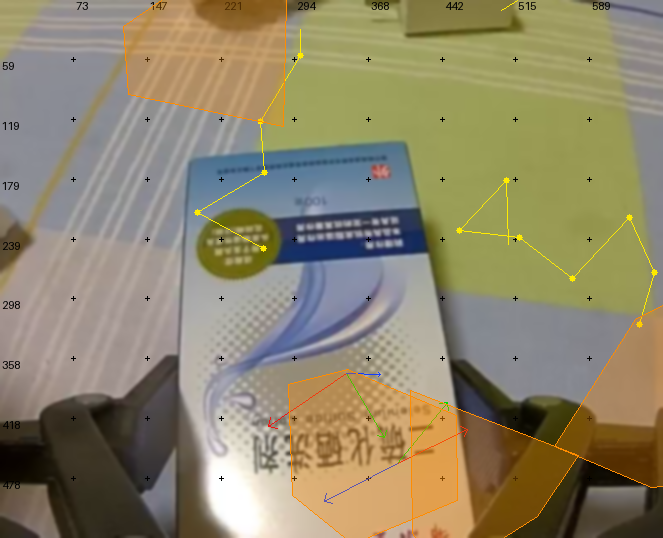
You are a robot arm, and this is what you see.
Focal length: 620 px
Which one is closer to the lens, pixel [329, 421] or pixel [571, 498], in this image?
pixel [571, 498]
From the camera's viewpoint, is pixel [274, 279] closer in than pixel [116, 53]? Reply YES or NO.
YES
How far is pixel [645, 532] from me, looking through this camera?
around 5.9 cm
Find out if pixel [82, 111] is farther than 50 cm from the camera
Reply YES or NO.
NO
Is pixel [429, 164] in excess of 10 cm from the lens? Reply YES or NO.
YES
